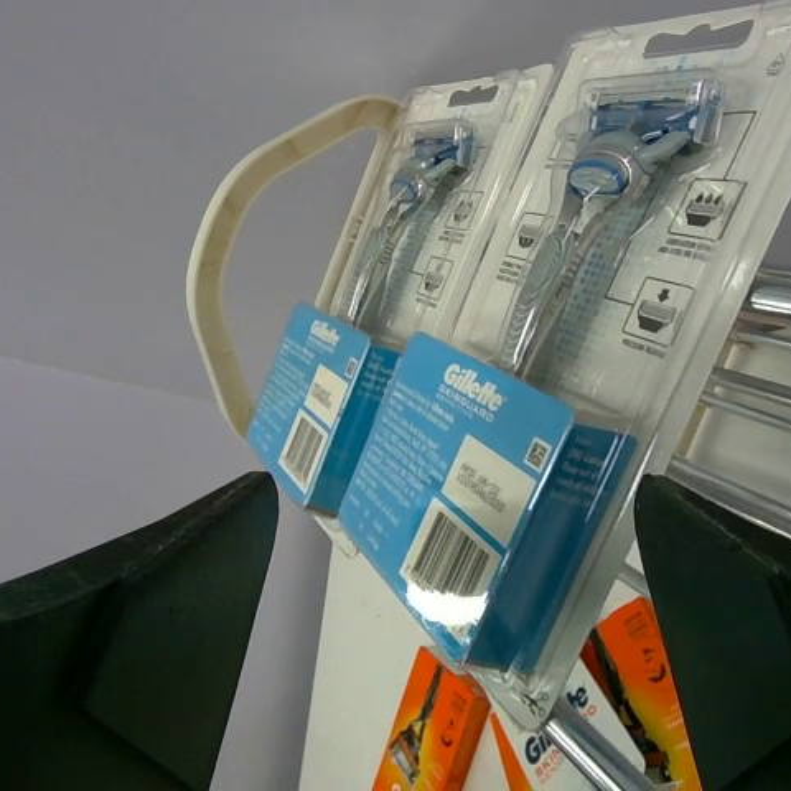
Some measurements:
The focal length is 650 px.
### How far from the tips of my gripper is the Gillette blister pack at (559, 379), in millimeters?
50 mm.

